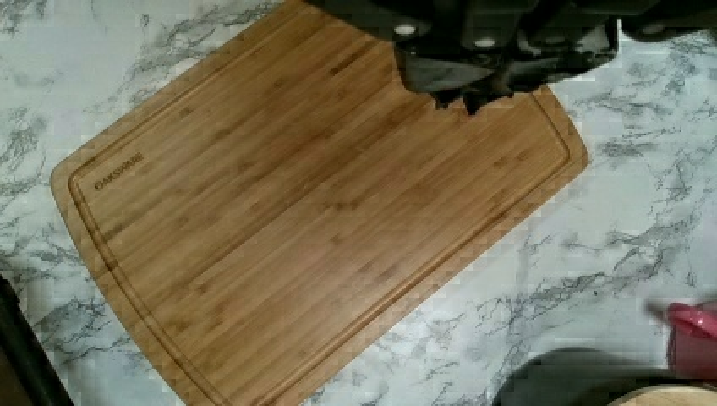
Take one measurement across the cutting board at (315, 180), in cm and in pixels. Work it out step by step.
True span ~ 29.1 cm
Opposite edges: (218, 50), (410, 306)
Span in pixels = sqrt((410 - 218)**2 + (306 - 50)**2) = 320 px
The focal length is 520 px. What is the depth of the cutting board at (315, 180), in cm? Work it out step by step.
Depth = focal length * true span / span in pixels = 520 * 29.1 / 320 = 47.3 cm
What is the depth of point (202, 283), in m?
0.451
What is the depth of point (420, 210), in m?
0.458
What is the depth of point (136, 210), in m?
0.461
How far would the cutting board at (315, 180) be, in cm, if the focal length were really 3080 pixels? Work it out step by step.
Depth = focal length * true span / span in pixels = 3080 * 29.1 / 320 = 280.1 cm
